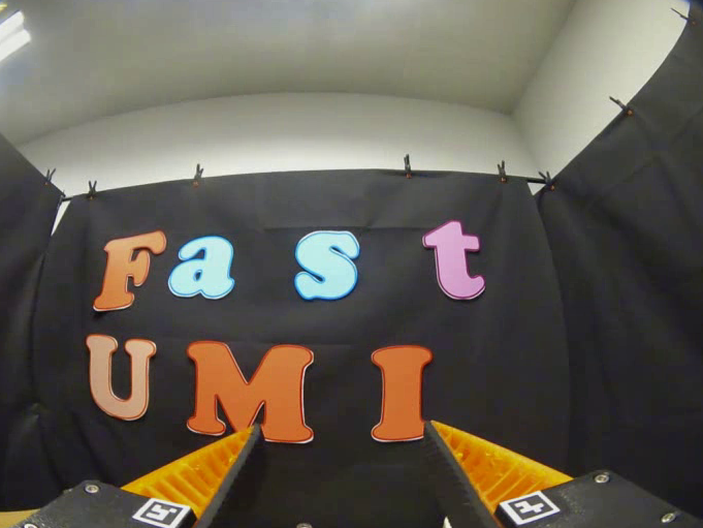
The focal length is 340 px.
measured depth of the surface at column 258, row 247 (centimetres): 93.6
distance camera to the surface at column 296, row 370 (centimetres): 81.0
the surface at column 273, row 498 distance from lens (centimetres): 68.3
